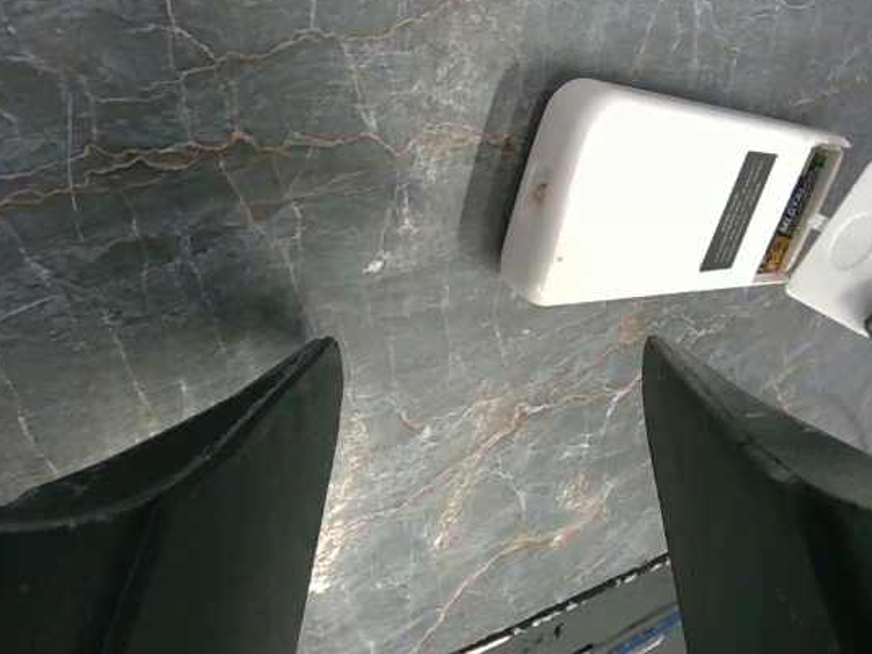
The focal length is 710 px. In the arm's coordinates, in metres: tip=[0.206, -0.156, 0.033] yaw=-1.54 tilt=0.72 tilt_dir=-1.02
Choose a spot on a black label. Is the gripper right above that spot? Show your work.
Black label: pixel (755, 172)
Where the gripper would land: (422, 296)
Offset right in the picture ≈ 0.099 m
Offset up in the picture ≈ 0.012 m
Picture right, in the arm's axes = (cos(yaw), sin(yaw)) = (cos(-1.54), sin(-1.54)) = (0.031, -1.000)
Picture up, in the arm's axes = (-sin(yaw), cos(yaw)) = (1.000, 0.031)
Move = offset right * picture right + offset up * picture up = 0.099 * (0.031, -1.000) + 0.012 * (1.000, 0.031) = (0.015, -0.099) m
Goal = tip + move = (0.206, -0.156) + (0.015, -0.099) = (0.221, -0.255) m
Length of the move = sqrt(0.015^2 + (-0.099)^2) = 0.100 m
Lined up (within 0.02 m)? 0.100 >= 0.02, so no
